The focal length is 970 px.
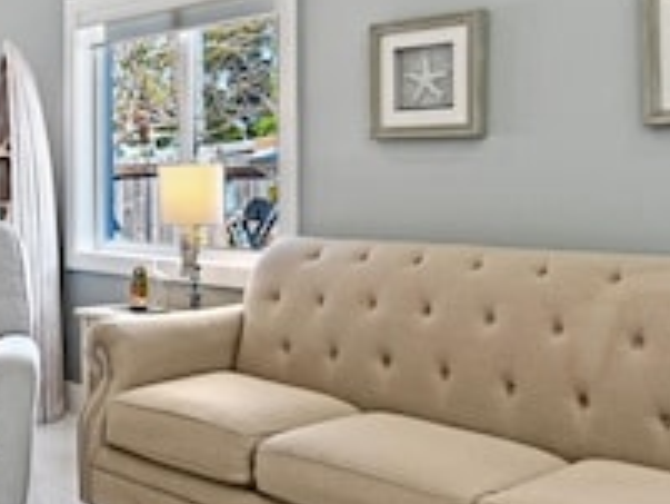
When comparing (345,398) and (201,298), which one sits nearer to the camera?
(345,398)

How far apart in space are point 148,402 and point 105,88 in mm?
2240

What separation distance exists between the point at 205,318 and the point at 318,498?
103cm

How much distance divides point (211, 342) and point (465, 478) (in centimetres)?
122

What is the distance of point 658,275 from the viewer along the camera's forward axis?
2.82 metres

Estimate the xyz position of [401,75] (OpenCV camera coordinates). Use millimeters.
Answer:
(205, -620, 3558)

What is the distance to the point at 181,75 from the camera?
4.42 metres

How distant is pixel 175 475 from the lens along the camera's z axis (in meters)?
2.93

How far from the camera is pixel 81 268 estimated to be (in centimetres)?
473

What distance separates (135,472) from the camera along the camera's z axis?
3.04 meters

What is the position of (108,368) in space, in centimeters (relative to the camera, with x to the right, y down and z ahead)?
(-74, 38, 314)

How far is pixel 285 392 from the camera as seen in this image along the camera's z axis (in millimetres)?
3132

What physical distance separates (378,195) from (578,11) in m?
0.90

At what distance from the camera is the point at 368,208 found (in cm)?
370

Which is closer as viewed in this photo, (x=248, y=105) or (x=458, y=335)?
(x=458, y=335)

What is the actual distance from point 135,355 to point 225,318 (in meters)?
0.43

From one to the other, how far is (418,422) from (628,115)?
107cm

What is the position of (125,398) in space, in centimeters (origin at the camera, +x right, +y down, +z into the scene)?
(-66, 47, 306)

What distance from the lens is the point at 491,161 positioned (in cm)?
340

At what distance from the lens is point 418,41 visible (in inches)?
138

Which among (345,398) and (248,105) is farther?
(248,105)
